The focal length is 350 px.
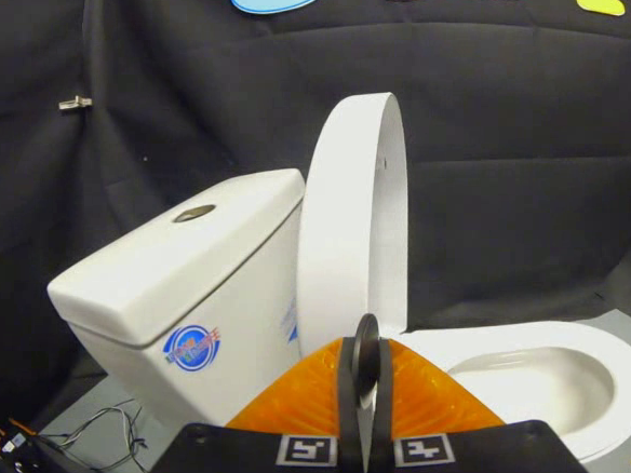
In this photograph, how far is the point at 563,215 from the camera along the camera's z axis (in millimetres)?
766

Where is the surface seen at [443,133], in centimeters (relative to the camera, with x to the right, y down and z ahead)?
(28.2, -26.2, 71.9)

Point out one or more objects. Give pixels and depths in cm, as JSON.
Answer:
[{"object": "black cloth wall", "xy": [489, 110], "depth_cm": 67.3}]

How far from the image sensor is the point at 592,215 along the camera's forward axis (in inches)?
29.67

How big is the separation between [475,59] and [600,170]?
18.60 inches

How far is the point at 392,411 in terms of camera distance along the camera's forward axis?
9.6 centimetres

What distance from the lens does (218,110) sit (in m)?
0.775

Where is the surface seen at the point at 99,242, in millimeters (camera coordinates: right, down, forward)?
(-685, 41, 974)

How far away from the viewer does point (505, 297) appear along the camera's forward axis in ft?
3.047

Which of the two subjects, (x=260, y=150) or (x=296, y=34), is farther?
(x=260, y=150)

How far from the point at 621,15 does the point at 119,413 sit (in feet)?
6.363

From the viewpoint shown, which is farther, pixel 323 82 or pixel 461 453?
pixel 323 82

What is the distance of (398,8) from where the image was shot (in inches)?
23.95

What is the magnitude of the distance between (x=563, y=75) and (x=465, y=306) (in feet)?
2.557

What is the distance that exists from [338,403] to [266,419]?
2.4 cm

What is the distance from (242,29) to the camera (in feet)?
2.252

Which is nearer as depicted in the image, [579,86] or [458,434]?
[458,434]

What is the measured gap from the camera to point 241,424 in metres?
0.091
